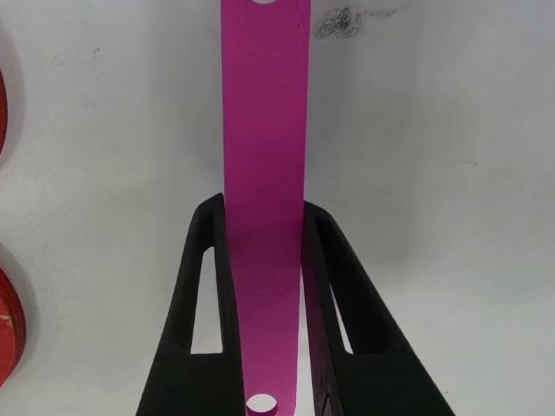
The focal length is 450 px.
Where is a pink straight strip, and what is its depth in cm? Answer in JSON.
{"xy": [265, 28], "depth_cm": 9.3}
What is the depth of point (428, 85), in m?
0.12
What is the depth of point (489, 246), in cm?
14.0
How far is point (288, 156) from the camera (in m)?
0.10
